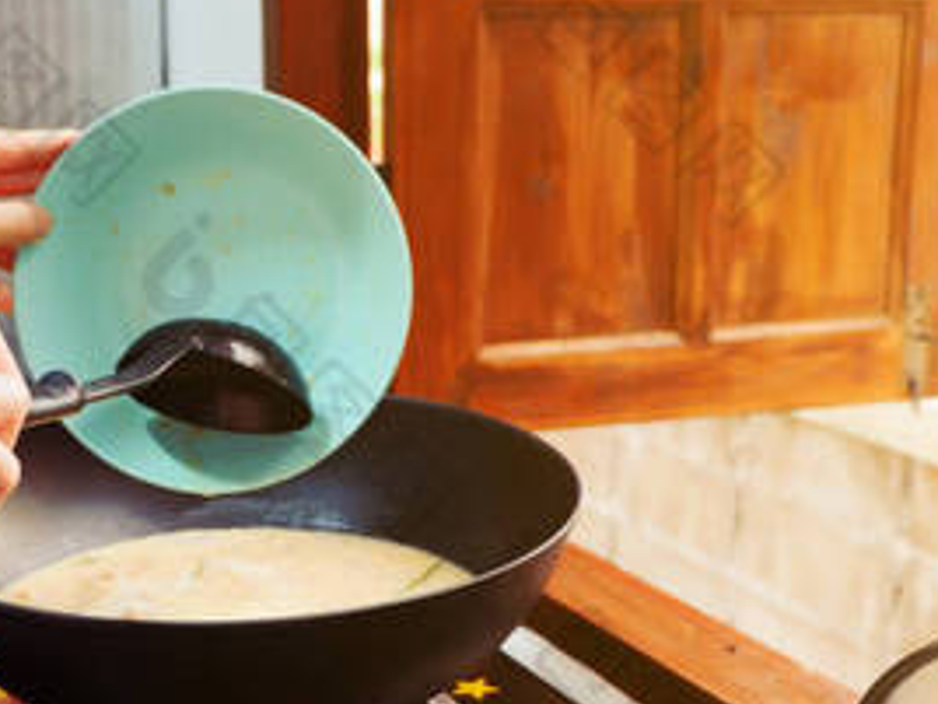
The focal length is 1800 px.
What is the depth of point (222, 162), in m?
0.795
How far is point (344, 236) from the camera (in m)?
0.790
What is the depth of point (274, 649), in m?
0.603
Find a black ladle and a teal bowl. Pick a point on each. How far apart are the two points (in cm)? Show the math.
Black ladle: pixel (194, 380), depth ≈ 74.8 cm
Teal bowl: pixel (222, 260), depth ≈ 80.5 cm
Difference across the image ≈ 5.3 cm
Depth difference = 80.5 - 74.8 = 5.7 cm
Distance = sqrt(difference across the image^2 + depth difference^2) = sqrt(5.3^2 + 5.7^2) = 7.8 cm
